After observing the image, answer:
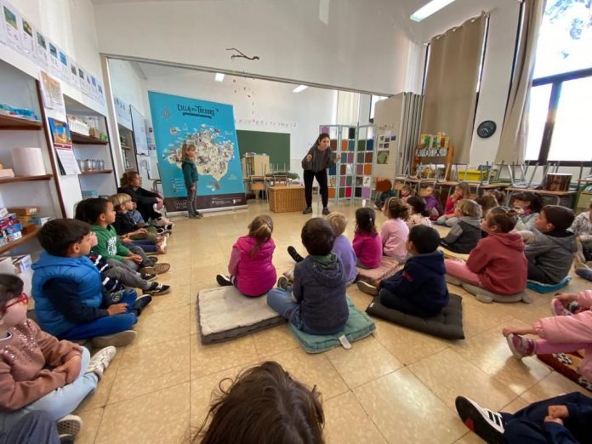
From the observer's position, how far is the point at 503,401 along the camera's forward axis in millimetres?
1165

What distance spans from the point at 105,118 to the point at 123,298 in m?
3.26

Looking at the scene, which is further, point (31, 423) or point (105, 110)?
point (105, 110)

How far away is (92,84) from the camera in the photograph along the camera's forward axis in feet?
10.8

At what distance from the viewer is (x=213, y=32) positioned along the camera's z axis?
4.12m

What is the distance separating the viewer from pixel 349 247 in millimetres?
2061

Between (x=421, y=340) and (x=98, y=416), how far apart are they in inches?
67.0

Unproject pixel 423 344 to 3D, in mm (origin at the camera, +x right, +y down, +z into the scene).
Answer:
(767, 742, 1520)

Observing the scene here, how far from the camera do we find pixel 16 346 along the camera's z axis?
0.98 m

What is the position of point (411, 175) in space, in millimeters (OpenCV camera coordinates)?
(2676, -1076, 5848)

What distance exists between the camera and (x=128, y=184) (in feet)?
11.1

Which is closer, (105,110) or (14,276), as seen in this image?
(14,276)

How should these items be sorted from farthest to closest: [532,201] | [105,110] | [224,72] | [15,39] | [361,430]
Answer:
[224,72]
[105,110]
[532,201]
[15,39]
[361,430]

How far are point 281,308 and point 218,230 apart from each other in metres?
2.45

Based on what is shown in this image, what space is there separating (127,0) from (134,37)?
0.43 meters

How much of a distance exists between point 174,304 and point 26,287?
1120mm

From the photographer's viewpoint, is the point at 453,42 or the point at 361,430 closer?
the point at 361,430

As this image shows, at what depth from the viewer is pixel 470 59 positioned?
5.10 metres

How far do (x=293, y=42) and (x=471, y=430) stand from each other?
566 centimetres

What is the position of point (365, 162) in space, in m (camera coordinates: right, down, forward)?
(1.77, -1.51, 6.42)

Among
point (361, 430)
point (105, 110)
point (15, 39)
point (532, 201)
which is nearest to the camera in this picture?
point (361, 430)

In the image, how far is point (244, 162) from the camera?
22.8 ft

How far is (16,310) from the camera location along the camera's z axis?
3.07ft
